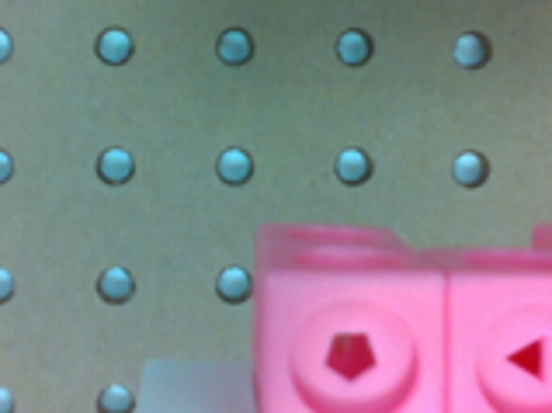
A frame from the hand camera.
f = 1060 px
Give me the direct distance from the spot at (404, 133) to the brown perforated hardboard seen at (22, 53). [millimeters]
78

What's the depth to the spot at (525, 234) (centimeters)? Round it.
22

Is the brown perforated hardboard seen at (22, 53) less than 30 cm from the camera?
yes

